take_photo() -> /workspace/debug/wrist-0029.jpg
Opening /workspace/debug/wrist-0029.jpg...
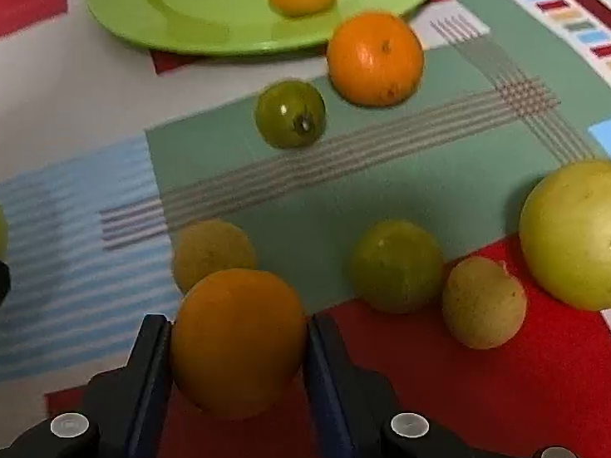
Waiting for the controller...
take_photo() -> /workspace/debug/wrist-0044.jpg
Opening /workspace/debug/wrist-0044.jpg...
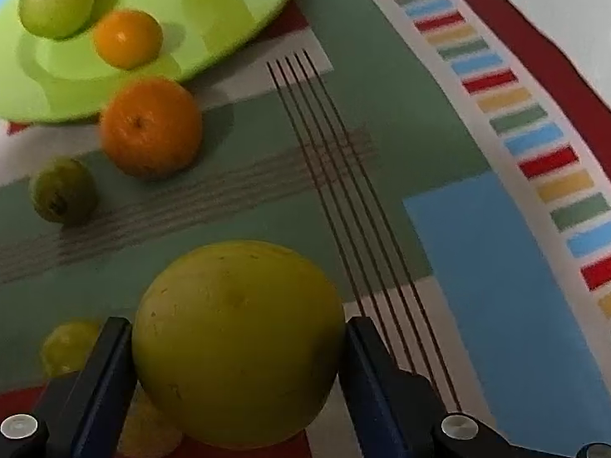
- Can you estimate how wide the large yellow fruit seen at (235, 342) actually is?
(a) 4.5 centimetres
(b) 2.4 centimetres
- a
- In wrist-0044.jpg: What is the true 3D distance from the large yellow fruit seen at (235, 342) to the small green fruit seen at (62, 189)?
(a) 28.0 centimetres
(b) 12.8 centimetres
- b
